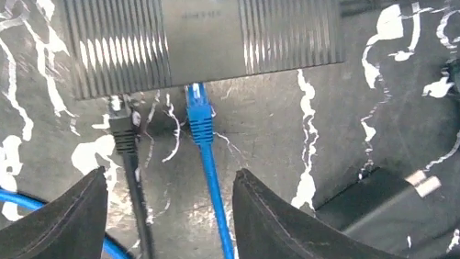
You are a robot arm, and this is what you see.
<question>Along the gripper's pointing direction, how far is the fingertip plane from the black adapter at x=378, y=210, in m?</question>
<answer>0.016 m</answer>
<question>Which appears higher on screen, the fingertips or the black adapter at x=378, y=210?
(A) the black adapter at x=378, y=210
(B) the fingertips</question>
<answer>(B)</answer>
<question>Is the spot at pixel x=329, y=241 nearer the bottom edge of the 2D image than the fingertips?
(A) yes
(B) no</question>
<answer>(A)</answer>
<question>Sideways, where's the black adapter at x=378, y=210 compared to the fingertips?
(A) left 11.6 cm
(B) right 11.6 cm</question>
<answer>(B)</answer>
